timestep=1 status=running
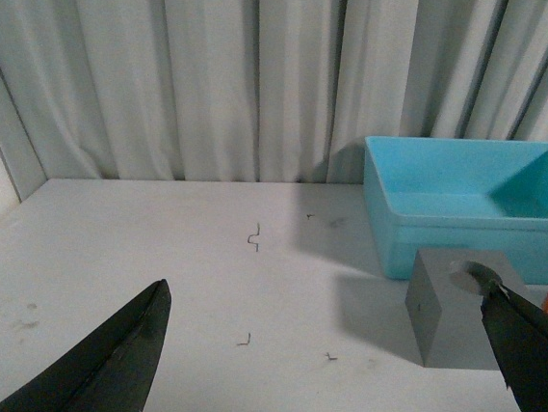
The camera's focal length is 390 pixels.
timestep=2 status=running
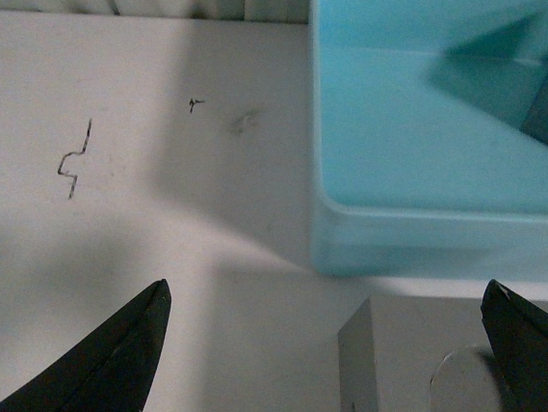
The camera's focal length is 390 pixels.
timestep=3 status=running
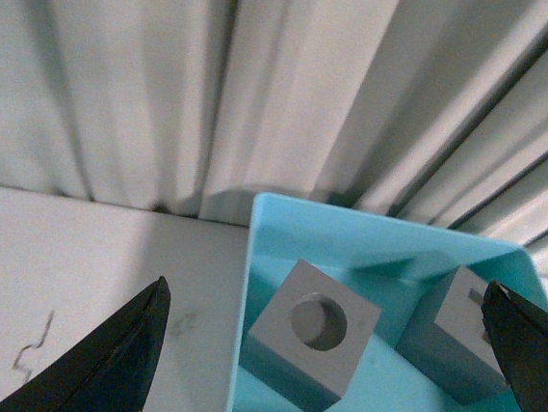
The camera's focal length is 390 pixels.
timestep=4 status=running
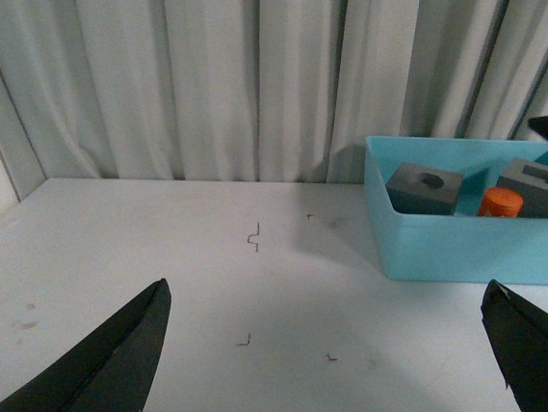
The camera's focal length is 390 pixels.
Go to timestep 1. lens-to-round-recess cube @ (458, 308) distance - 33.1 centimetres
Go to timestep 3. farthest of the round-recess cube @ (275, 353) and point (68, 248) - Point (68, 248)
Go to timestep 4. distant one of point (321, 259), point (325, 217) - Point (325, 217)
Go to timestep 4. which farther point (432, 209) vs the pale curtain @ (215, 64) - The pale curtain @ (215, 64)
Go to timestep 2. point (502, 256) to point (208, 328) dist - 16.7 centimetres
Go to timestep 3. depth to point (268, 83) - 27.4 centimetres
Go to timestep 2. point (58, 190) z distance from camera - 27.3 centimetres
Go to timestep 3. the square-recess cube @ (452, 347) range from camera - 35.3 centimetres
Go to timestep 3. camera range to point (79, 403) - 6.5 centimetres
